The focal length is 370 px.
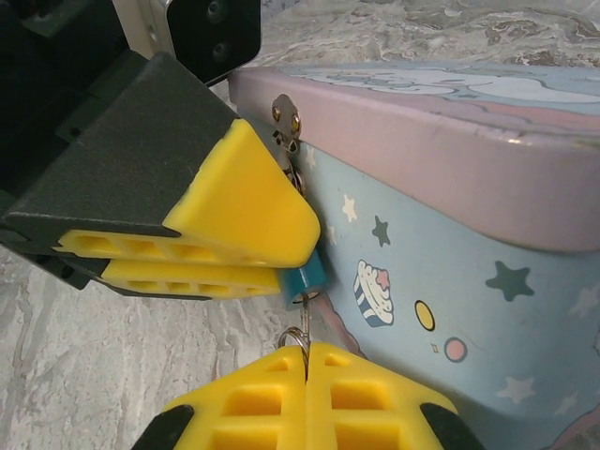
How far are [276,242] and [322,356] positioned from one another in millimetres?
30

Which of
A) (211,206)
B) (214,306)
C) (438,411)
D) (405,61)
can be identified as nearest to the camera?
(438,411)

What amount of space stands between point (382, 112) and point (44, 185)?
0.075 metres

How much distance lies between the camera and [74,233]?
0.280ft

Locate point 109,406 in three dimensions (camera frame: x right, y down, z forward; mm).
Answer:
(-110, 104, 208)

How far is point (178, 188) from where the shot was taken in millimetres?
84

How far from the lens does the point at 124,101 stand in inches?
3.67

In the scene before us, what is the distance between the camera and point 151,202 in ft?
0.270

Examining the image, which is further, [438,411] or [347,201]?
[347,201]

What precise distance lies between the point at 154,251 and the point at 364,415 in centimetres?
6.4

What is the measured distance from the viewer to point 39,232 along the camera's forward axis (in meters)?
0.086

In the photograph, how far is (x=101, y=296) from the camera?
27.6 centimetres

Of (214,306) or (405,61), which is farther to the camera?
(405,61)

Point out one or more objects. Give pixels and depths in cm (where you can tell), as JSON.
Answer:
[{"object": "key", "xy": [296, 336]}, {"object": "padlock", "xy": [306, 276], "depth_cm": 10.0}, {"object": "light-blue tin", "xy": [487, 272], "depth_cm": 5.8}, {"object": "hasp", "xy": [286, 116], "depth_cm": 11.1}]

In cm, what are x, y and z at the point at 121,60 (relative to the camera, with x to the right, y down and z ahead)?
(-5.3, -4.9, 10.7)

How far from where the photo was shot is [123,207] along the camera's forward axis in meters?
0.081

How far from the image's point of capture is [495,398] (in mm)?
66
